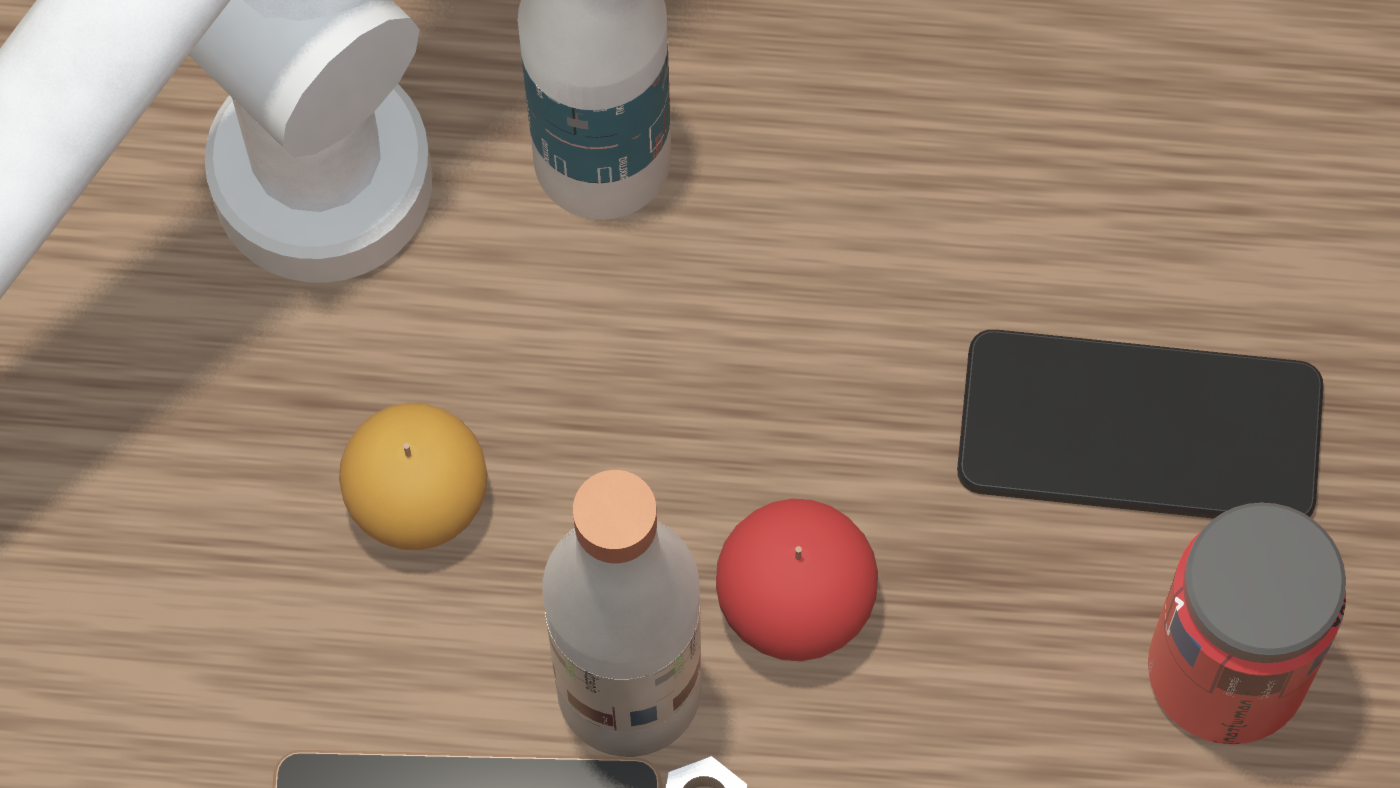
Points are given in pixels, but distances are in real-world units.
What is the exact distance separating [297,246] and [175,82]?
0.378 feet

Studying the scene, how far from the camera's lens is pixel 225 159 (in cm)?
168.9

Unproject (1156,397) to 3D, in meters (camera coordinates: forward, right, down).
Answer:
(1.678, 0.193, 0.001)

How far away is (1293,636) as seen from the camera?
151.6 centimetres

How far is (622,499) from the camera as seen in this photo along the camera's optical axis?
142.9cm

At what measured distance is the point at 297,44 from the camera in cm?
153.1

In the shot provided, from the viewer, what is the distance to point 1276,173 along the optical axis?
5.649 feet

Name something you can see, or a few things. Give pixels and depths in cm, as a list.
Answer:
- bottle [623,620]: 148.4 cm
- phone [1138,425]: 167.4 cm

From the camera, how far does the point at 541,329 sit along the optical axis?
169.9 cm

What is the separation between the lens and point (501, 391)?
1.689 meters

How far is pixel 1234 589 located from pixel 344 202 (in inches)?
16.47

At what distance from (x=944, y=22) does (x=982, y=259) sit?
11.3cm

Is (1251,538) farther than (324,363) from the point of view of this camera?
No

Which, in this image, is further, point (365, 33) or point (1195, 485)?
point (1195, 485)

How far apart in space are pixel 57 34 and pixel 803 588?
37.7cm

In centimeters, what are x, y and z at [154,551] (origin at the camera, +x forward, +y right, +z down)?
(166.6, -22.9, 6.6)

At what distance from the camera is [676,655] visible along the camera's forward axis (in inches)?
60.06
